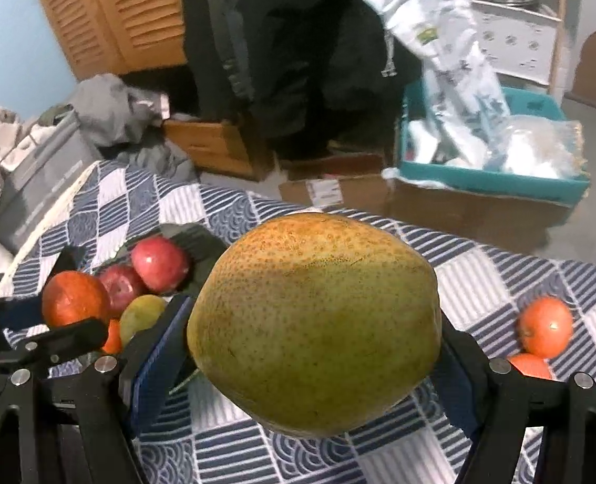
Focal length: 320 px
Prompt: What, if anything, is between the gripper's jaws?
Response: The gripper is holding a large, speckled green-yellow fruit.

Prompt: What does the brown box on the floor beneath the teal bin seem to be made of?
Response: Cardboard

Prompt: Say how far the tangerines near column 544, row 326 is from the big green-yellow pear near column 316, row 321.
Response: 11.2 inches.

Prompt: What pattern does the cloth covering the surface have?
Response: It has a patchwork of navy and white squares with stripes and curved wave-like designs.

